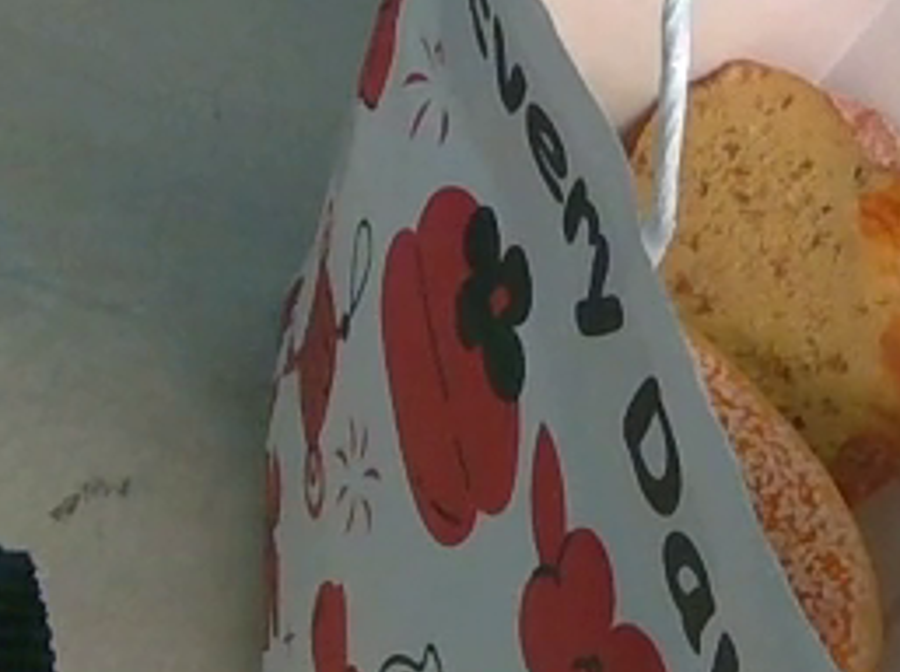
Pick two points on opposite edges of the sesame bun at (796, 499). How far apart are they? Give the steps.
Real size: about 6.9 cm
Edges: (726, 359), (878, 662)
Size in pixels = sqrt((878 - 726)^2 + (662 - 359)^2) = 339 px
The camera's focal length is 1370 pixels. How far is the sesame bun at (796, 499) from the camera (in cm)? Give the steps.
Distance = focal length * real size / size in pixels = 1370 * 6.9 / 339 = 27.9 cm
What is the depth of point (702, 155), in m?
0.34
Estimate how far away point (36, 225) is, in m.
0.40
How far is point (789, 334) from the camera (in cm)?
31.9
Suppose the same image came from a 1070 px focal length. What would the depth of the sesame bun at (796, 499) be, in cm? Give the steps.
Distance = focal length * real size / size in pixels = 1070 * 6.9 / 339 = 21.8 cm
